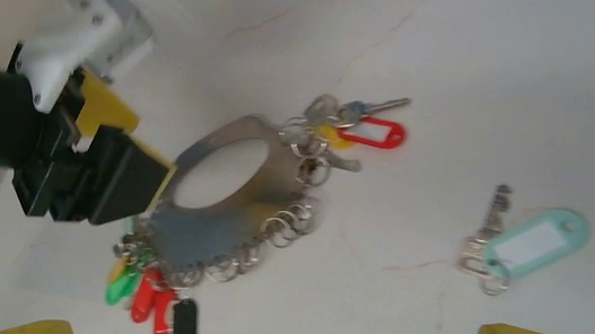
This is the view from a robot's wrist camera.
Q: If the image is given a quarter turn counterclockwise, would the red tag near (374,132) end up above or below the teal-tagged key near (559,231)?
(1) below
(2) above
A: 1
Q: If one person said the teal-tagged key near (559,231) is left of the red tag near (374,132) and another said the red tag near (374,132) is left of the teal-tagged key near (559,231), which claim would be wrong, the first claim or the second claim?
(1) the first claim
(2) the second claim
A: 1
